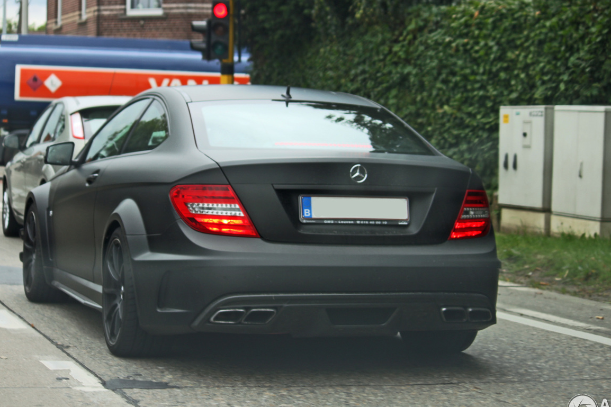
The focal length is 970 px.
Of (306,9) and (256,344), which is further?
(306,9)

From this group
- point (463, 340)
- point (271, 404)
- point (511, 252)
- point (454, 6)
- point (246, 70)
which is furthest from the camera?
point (246, 70)

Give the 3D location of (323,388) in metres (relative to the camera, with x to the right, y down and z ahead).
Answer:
(0.08, 0.87, 4.58)

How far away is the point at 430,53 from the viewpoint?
13.9 metres

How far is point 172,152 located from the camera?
4.89 meters

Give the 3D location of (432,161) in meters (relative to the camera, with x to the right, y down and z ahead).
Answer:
(0.64, -0.21, 4.89)

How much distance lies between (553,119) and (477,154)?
5.78 ft

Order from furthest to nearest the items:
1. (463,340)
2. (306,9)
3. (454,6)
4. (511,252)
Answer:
(306,9)
(454,6)
(511,252)
(463,340)

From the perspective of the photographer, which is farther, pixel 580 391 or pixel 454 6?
pixel 454 6

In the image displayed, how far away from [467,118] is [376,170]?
8.47 meters

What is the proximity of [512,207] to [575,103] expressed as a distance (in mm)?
1462

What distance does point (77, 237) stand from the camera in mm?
5947

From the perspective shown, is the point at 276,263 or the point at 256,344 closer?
the point at 276,263

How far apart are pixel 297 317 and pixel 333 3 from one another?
45.8 ft

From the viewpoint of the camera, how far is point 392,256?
4578mm

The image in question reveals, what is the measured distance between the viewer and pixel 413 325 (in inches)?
183

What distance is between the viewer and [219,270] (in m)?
4.41

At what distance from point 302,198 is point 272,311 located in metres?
0.55

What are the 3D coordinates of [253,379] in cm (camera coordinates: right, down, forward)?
(-25, 86, 472)

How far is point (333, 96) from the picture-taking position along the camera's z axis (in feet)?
19.3

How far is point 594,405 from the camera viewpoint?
4413 millimetres

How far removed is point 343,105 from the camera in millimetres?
5644

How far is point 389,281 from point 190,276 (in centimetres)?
92
